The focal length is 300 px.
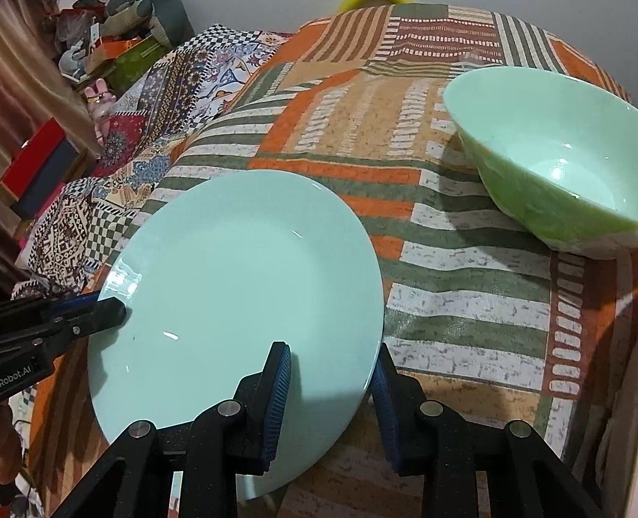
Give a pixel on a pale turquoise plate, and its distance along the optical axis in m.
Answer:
(237, 288), 0.156 m

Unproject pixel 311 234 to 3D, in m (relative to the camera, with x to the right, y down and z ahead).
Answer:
(-0.004, -0.013, 0.157)

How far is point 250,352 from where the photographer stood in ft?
0.443

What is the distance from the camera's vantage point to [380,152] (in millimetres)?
178

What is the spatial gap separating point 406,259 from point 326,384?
0.069 metres

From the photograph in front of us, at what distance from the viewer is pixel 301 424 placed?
10.5cm

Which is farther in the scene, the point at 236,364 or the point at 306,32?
the point at 306,32

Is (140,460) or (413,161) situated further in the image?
(413,161)

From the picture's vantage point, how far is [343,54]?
0.407m

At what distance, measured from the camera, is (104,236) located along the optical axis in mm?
432

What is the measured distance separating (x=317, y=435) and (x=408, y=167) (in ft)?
0.487

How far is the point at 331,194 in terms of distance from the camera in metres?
0.162

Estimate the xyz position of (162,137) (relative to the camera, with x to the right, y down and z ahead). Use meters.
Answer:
(-0.367, -0.292, 0.598)

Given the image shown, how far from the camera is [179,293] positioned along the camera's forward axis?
0.536ft

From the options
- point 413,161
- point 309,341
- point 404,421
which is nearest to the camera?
point 404,421

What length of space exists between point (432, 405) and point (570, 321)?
0.079 metres

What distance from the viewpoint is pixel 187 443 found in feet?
0.212

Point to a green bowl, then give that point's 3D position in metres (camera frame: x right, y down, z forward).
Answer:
[572,171], at (0.152, -0.057, 0.127)

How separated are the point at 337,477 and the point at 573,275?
13.6cm
